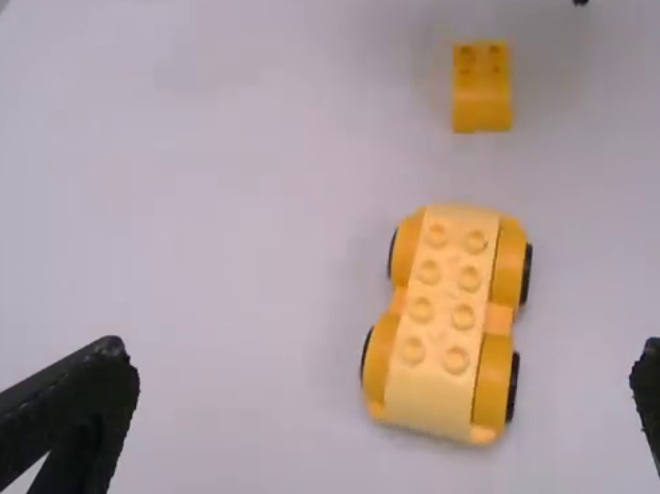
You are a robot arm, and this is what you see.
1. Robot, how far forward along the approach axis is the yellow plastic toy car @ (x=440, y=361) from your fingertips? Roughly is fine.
7 cm.
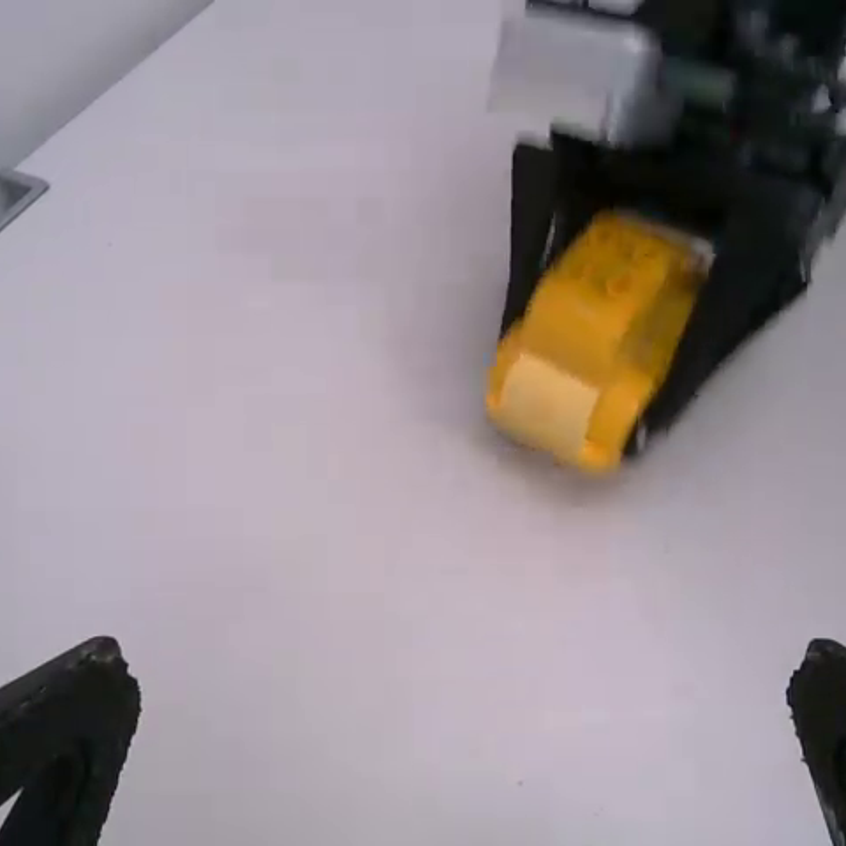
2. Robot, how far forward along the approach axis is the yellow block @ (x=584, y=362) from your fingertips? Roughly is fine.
14 cm.
